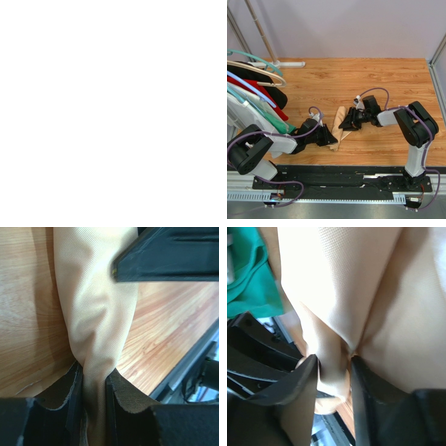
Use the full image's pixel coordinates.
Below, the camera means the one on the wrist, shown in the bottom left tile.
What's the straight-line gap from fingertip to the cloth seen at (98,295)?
5 cm
